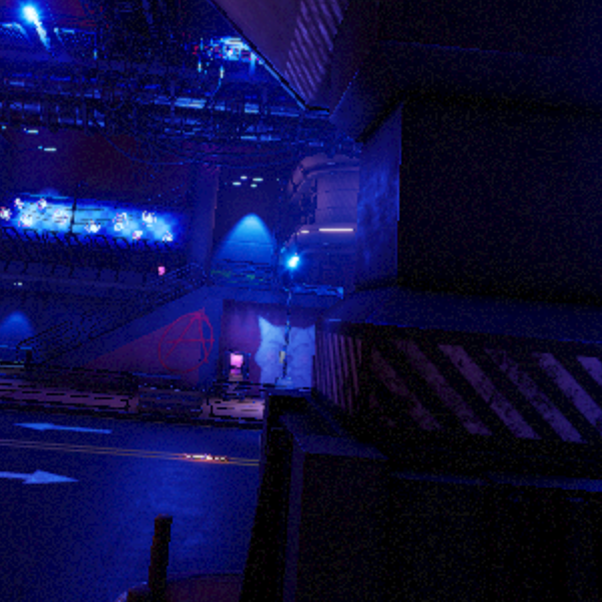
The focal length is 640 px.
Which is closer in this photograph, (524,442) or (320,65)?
(524,442)

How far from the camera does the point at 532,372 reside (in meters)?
5.91

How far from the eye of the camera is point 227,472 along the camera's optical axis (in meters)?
16.7

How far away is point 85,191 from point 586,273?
39.6m

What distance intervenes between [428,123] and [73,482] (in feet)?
37.9

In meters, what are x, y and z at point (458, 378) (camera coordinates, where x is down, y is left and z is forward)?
(0.59, -1.31, 5.83)

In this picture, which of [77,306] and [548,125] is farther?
[77,306]

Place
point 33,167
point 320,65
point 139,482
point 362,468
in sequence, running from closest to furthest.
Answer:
point 362,468 < point 320,65 < point 139,482 < point 33,167

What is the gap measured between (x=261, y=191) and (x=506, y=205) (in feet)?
142

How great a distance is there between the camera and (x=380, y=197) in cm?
705

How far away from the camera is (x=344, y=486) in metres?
5.04

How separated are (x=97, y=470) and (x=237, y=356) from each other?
45.4 ft

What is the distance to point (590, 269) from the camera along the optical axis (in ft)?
21.4

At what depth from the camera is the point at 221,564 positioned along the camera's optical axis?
10.9m

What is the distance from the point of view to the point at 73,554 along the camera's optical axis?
10.6m

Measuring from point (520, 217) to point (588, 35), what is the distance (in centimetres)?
187

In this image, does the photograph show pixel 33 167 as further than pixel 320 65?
Yes

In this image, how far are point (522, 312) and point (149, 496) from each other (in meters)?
10.1

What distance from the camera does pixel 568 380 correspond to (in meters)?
5.95

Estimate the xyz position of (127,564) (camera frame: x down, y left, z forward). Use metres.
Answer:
(3.83, 2.66, 10.46)

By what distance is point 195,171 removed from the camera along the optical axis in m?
48.2

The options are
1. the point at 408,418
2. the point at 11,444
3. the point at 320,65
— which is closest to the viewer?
the point at 408,418

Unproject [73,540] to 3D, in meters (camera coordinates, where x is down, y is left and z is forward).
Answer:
(3.76, 3.75, 11.13)
